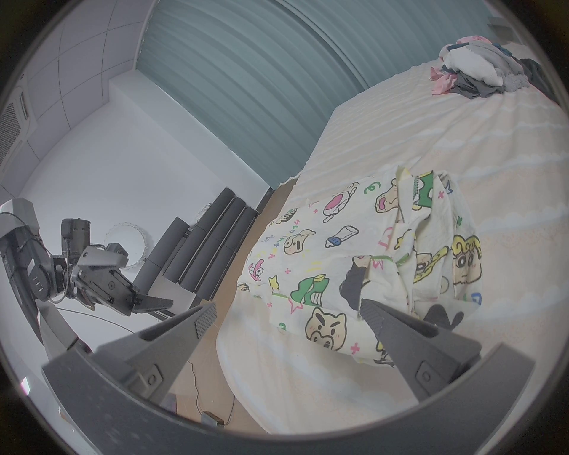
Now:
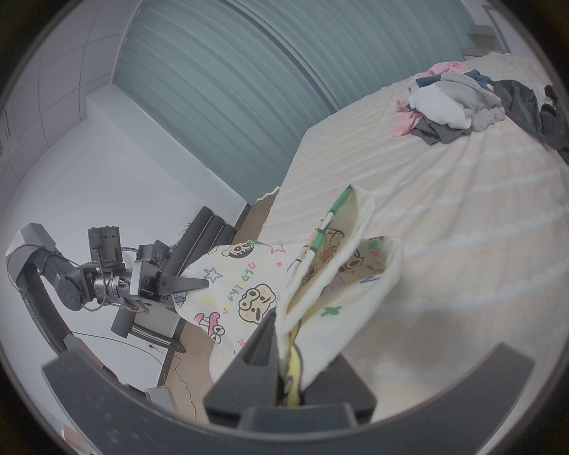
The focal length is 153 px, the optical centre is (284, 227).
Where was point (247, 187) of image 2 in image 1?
[270, 170]
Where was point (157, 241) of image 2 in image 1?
[177, 218]
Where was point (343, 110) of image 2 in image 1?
[373, 87]
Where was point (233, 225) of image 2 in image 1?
[254, 208]
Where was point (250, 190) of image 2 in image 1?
[273, 173]
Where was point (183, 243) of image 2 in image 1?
[203, 222]
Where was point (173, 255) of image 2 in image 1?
[192, 233]
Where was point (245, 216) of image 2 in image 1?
[267, 200]
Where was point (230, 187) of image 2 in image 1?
[253, 170]
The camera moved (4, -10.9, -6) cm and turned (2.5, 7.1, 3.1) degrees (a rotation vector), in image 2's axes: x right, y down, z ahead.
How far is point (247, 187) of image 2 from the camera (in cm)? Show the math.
Same point in image 1: (270, 170)
Lens distortion: small
With the camera's turn undone = (270, 170) rotated by (-2.5, -7.1, -3.1) degrees = (248, 178)
Parallax in y = 178 − 187 = -9 px, too small to triangulate
Depth by eye ≈ 205.0 cm
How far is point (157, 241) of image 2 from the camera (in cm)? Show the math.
Same point in image 1: (177, 218)
Lens distortion: too large to triangulate
Depth by eye ≈ 126.2 cm
